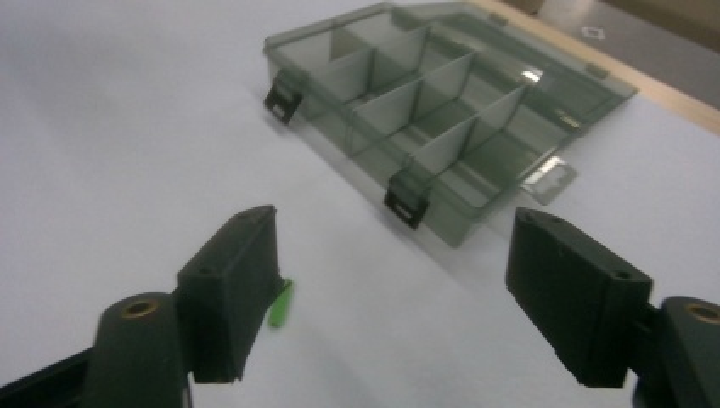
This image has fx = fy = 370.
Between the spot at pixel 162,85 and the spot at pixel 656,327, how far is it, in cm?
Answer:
approx. 32.2 cm
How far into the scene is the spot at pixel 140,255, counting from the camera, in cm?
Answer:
approx. 19.6 cm
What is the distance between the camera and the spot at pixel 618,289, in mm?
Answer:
approx. 66 mm
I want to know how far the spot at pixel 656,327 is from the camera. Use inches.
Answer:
approx. 2.6 in
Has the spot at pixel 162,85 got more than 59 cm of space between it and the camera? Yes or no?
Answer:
no
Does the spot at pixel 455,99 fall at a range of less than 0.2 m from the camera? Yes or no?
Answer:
no
